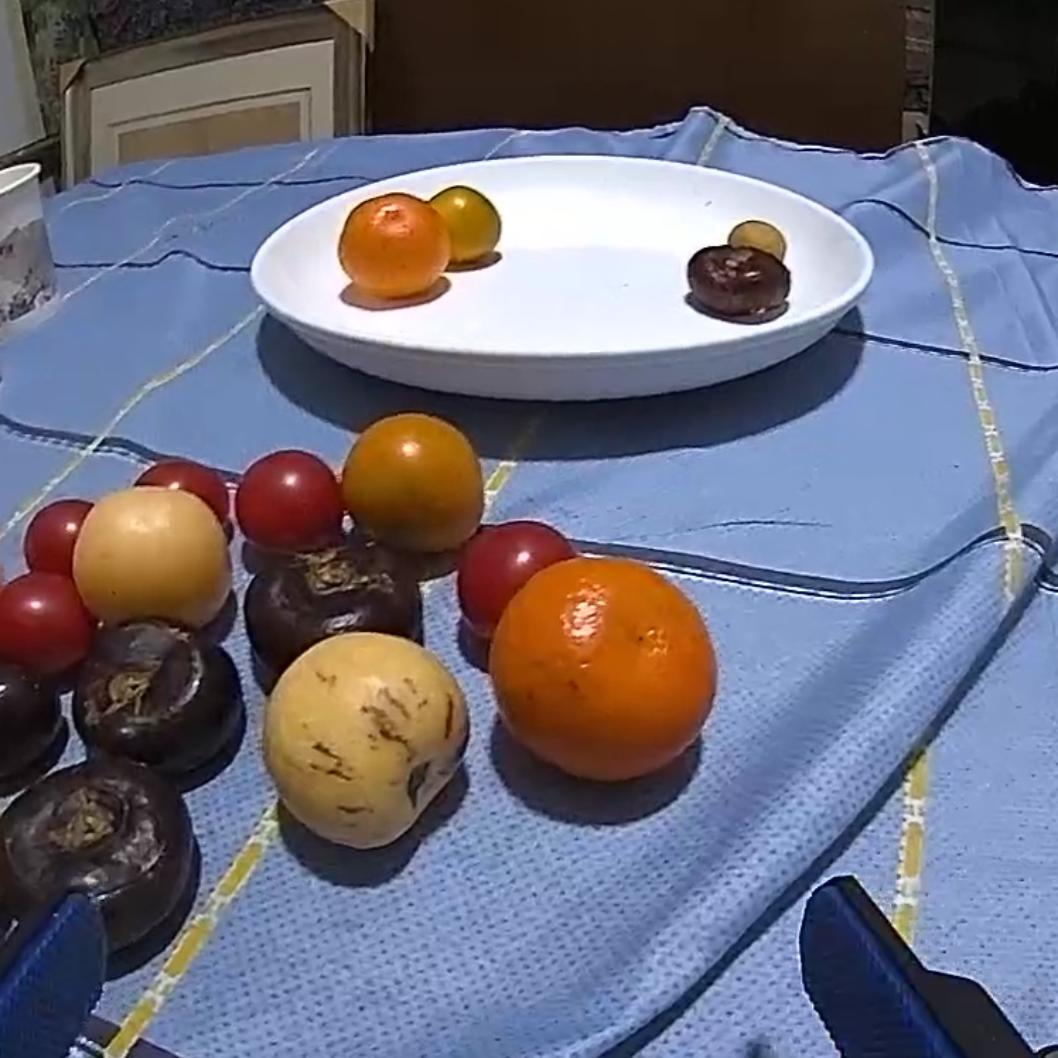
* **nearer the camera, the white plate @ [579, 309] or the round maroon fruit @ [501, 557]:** the round maroon fruit
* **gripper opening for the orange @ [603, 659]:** 4.5 cm
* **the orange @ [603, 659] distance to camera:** 16.1 cm
